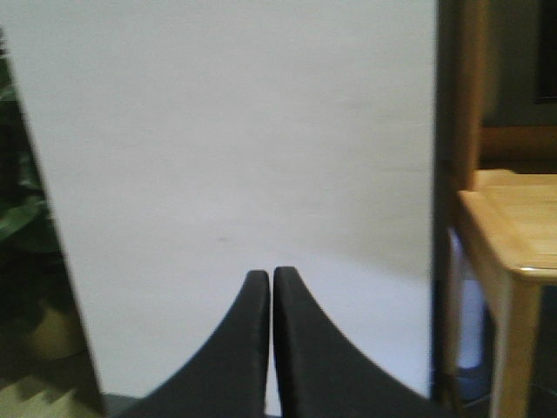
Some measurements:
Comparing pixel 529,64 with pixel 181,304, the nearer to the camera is pixel 529,64.
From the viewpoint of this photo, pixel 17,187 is 129.7 centimetres away.
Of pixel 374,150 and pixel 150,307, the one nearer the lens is pixel 374,150.
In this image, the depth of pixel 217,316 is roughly 108.8 centimetres.
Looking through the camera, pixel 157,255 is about 105.6 centimetres away.
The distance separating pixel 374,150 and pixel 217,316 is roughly 57.2 centimetres.
